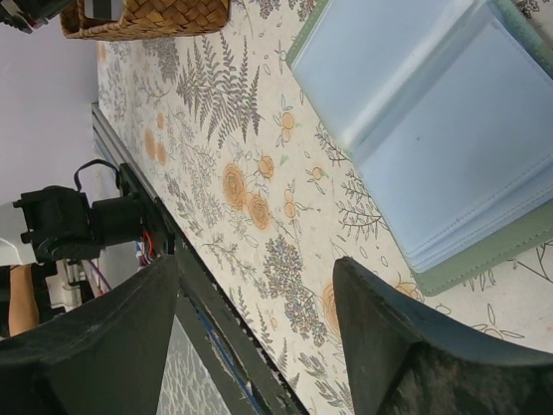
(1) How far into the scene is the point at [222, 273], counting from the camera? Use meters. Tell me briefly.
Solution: Estimated at 0.418 m.
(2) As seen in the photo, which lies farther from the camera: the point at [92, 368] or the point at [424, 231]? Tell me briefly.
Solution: The point at [424, 231] is further.
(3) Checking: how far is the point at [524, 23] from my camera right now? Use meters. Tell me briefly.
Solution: I'd say 0.156 m.
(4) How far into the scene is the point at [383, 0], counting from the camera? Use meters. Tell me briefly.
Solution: Around 0.194 m.
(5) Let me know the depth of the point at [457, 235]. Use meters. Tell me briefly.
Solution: It's about 0.186 m away.
